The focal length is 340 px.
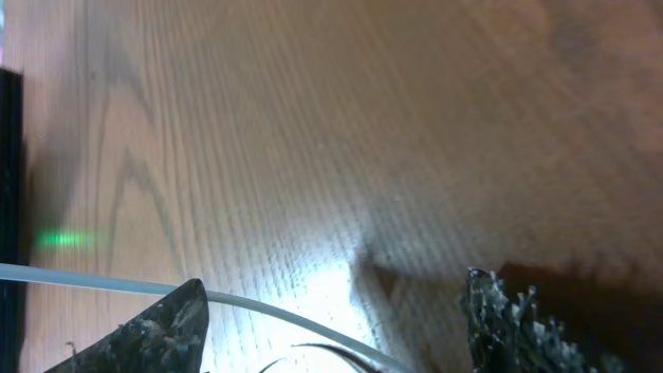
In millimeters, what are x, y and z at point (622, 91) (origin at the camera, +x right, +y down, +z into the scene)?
(80, -26, 94)

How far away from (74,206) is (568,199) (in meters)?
0.307

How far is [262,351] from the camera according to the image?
141 millimetres

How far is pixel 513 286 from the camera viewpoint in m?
0.100

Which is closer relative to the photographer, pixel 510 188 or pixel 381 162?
pixel 510 188

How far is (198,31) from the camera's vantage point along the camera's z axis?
8.19 inches

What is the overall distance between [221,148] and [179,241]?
0.055 metres

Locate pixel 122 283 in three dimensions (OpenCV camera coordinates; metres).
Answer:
(-0.125, 0.058, 0.202)

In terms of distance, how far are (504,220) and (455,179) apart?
0.020m

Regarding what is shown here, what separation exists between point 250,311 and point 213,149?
8.5 cm

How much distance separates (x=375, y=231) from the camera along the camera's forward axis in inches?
4.90

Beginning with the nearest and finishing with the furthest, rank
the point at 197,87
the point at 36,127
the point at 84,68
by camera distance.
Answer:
1. the point at 197,87
2. the point at 84,68
3. the point at 36,127

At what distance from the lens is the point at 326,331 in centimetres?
12.8

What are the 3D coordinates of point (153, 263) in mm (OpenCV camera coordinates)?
(-100, 43, 191)

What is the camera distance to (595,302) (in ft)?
0.293

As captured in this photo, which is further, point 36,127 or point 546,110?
point 36,127

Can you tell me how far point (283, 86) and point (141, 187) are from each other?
0.388ft

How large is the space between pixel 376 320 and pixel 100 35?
0.319 metres

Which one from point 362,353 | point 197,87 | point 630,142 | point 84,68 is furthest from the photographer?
point 84,68

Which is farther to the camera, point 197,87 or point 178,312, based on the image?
point 197,87

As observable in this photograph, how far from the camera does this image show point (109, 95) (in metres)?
0.256

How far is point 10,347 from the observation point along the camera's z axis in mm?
263

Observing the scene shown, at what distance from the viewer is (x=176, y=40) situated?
0.720 feet
